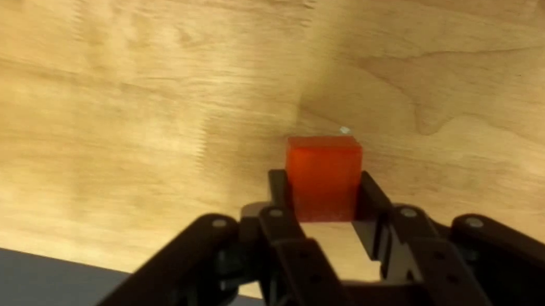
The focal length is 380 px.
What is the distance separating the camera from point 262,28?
221 millimetres

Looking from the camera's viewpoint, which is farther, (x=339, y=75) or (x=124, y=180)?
(x=124, y=180)

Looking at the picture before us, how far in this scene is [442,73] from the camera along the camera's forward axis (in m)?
0.228

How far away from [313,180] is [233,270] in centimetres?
5.6

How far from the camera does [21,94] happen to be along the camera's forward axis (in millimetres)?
239

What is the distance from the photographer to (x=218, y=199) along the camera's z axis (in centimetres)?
26.3

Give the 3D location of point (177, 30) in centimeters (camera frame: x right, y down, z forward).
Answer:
(-5.5, -7.1, 22.2)

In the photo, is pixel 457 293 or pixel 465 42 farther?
pixel 465 42

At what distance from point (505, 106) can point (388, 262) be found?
0.158 metres

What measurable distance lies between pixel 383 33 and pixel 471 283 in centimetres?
16.5

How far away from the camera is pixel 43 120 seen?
0.245 metres

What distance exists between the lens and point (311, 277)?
0.289ft

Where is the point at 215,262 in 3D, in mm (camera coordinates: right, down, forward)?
(-16, 31, 107)

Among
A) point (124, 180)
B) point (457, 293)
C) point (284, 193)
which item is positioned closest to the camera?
point (457, 293)

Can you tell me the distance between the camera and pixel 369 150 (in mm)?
246

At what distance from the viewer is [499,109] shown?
0.234 metres

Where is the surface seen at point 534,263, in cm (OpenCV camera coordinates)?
(6.9, 2.9, 10.3)

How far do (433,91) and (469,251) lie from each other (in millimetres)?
136

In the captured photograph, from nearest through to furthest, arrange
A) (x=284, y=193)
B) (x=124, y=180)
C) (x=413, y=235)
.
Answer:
(x=413, y=235) → (x=284, y=193) → (x=124, y=180)

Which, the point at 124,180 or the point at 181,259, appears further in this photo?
the point at 124,180

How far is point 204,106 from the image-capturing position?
239 millimetres

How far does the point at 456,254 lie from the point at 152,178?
0.675 ft

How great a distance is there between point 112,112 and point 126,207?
7.0 cm
